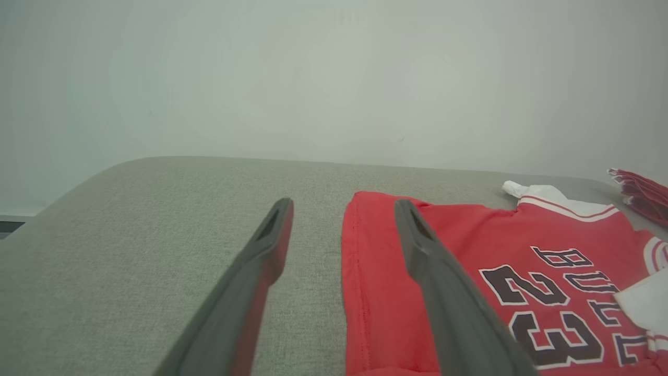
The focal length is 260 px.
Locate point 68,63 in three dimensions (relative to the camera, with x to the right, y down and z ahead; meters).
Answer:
(-0.562, -0.247, 0.505)

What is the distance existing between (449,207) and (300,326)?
0.221 m

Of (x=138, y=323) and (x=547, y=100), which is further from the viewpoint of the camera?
(x=547, y=100)

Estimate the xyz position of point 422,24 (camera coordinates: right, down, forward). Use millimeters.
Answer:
(188, -329, 528)

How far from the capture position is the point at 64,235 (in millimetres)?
263

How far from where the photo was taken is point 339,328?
19.6cm

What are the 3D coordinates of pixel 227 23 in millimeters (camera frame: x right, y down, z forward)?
(-211, -314, 499)

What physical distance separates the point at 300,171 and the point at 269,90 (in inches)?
10.05

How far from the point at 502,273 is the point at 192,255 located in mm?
303

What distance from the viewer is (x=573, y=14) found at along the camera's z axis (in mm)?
540

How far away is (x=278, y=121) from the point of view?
1.969 feet

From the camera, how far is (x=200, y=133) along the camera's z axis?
1.965 feet

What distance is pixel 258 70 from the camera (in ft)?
1.786

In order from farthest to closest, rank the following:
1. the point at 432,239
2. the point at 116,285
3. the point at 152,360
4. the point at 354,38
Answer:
the point at 354,38 → the point at 116,285 → the point at 152,360 → the point at 432,239

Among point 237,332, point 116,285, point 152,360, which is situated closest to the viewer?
point 237,332

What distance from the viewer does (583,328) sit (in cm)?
21.0

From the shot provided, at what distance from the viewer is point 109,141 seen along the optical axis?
1.932ft

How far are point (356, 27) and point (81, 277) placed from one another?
575mm

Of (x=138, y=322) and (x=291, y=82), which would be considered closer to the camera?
(x=138, y=322)

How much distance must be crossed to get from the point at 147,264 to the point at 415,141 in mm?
598

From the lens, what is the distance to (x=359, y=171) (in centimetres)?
43.5

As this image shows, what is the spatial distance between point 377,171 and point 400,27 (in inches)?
12.69

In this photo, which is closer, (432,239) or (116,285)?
(432,239)
